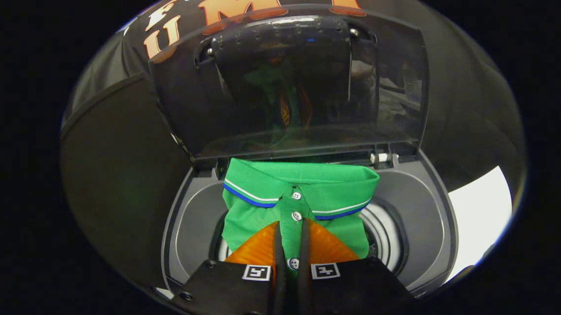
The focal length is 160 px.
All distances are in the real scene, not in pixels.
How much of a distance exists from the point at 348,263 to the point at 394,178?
167 millimetres

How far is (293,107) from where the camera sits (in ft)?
0.58

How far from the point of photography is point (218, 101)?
0.595 feet

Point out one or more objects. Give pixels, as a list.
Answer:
- green knit polo shirt (297, 202)

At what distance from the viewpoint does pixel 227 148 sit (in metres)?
0.23

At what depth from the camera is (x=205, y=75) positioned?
15.8 cm

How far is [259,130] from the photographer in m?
0.20

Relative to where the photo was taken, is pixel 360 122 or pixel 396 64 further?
pixel 360 122

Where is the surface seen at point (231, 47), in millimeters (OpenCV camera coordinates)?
(-57, -139, 131)

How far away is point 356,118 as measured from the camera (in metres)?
0.17

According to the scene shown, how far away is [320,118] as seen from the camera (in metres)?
0.18

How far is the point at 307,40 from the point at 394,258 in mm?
325

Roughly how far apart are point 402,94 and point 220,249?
1.133 ft

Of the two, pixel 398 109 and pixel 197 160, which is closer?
pixel 398 109

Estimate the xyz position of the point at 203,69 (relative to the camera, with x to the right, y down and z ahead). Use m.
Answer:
(-0.096, -0.122, 0.152)

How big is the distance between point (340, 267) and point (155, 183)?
0.27 meters

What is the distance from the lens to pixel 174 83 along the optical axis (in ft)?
0.54
